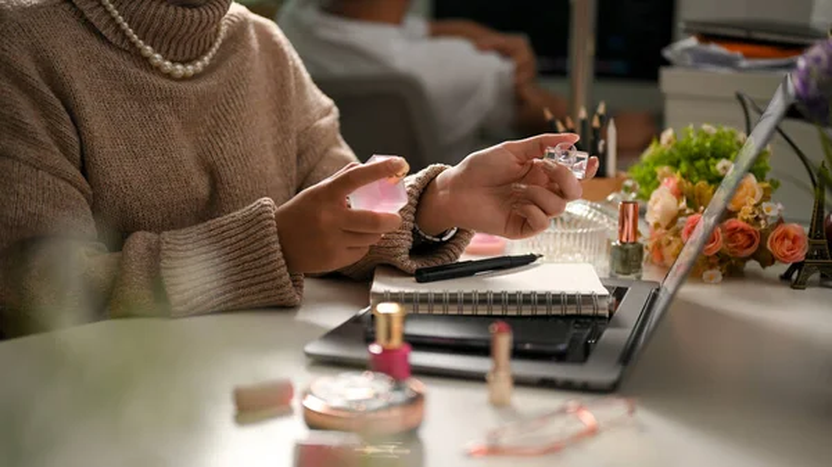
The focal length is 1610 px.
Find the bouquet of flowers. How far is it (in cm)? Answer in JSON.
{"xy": [692, 191], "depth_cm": 164.8}
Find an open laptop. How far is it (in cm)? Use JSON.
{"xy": [559, 334], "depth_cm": 127.8}
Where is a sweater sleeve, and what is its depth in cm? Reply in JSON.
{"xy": [339, 154], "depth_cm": 179.8}
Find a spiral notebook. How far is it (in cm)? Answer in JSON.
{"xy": [498, 291], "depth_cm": 137.2}
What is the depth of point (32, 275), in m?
1.463
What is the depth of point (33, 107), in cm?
152.8
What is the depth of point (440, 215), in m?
1.580
